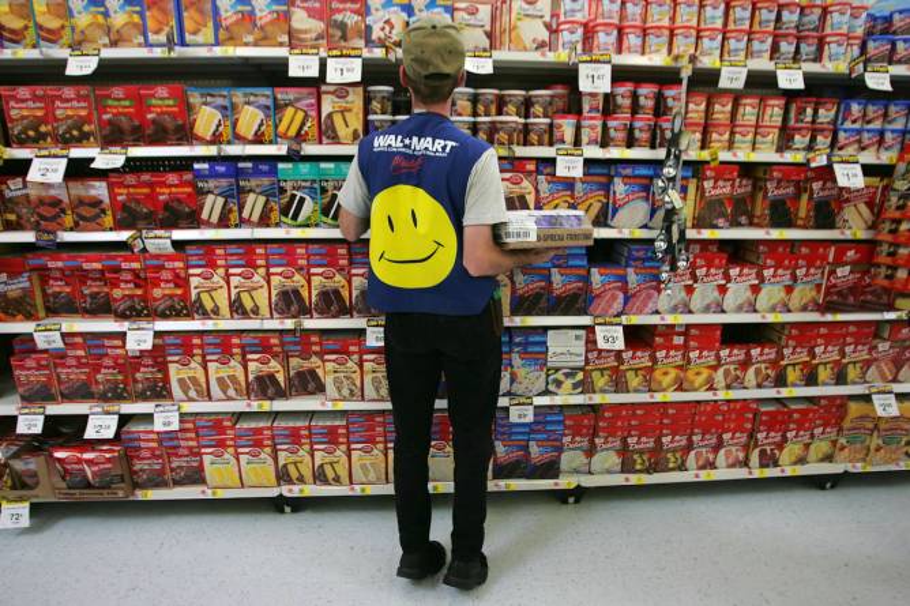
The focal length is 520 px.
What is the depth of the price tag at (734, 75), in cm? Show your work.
Edges: (719, 75), (747, 75)
True size ~ 11.6 cm
Apparent size = 747 - 719 = 28 px
Distance = focal length * true size / apparent size = 520 * 11.6 / 28 = 215.4 cm
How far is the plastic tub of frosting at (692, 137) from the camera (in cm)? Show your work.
Edges: (695, 121), (689, 151)
True size ~ 13.1 cm
Apparent size = sqrt((695 - 689)**2 + (151 - 121)**2) = 31 px
Distance = focal length * true size / apparent size = 520 * 13.1 / 31 = 219.7 cm
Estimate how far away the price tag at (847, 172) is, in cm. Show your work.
Edges: (847, 154), (847, 189)
True size ~ 14.8 cm
Apparent size = 189 - 154 = 35 px
Distance = focal length * true size / apparent size = 520 * 14.8 / 35 = 219.9 cm
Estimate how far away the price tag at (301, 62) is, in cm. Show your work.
Edges: (287, 64), (319, 64)
True size ~ 12.5 cm
Apparent size = 319 - 287 = 32 px
Distance = focal length * true size / apparent size = 520 * 12.5 / 32 = 203.1 cm
